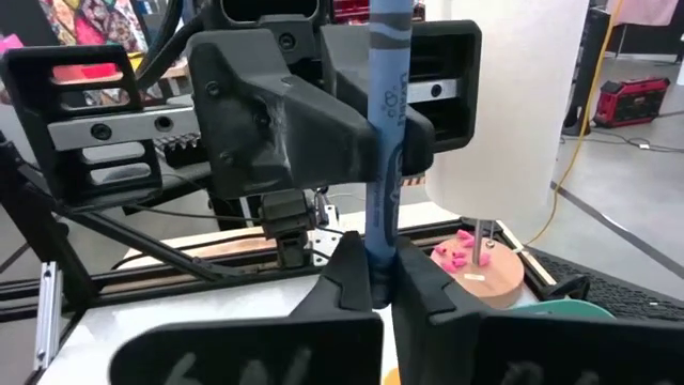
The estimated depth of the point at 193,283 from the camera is 590 mm.
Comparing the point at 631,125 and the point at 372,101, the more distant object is the point at 631,125.
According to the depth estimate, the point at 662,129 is 3098 mm from the camera.
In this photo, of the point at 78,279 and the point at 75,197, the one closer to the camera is the point at 75,197.
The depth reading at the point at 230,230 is 741 mm.
